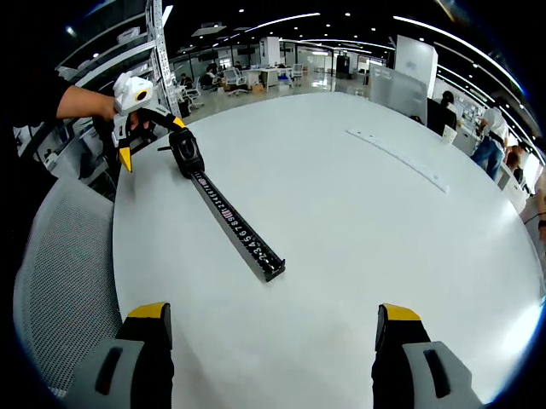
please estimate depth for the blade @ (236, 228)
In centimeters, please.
21.5 centimeters.
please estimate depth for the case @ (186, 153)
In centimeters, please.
29.3 centimeters.
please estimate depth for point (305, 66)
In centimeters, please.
377.7 centimeters.
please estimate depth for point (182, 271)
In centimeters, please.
18.9 centimeters.
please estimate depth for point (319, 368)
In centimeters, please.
11.7 centimeters.
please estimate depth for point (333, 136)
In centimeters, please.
37.1 centimeters.
